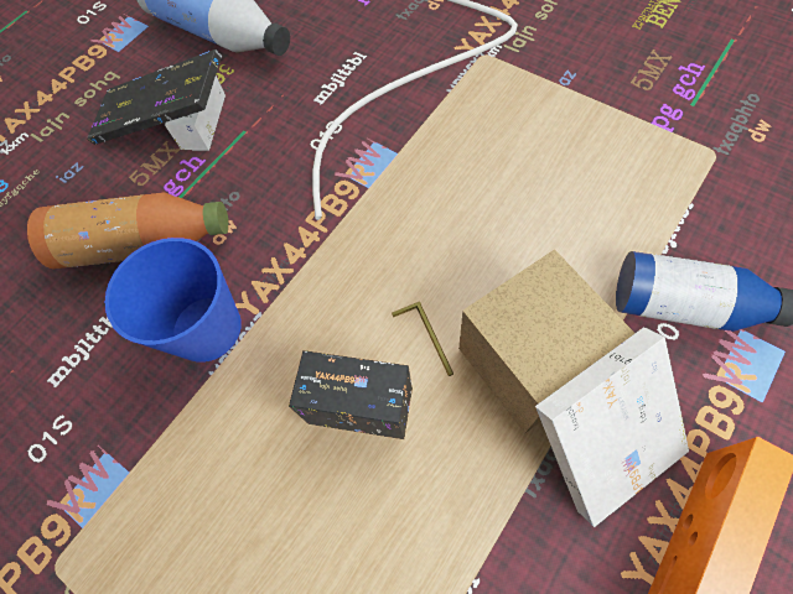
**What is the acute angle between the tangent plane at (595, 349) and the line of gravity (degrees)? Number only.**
90

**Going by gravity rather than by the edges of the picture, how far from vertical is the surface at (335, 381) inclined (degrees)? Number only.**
90

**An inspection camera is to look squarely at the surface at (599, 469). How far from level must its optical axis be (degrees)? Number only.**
38

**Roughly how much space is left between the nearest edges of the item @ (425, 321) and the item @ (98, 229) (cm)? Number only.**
17.2

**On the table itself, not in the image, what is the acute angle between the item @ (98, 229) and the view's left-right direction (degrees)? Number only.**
5

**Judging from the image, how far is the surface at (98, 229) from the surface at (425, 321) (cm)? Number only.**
29.8

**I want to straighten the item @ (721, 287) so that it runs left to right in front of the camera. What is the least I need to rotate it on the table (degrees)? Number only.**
13

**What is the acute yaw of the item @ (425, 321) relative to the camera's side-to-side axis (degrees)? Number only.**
68

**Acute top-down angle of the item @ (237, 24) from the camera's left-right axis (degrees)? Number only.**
33

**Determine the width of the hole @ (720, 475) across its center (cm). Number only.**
3.6

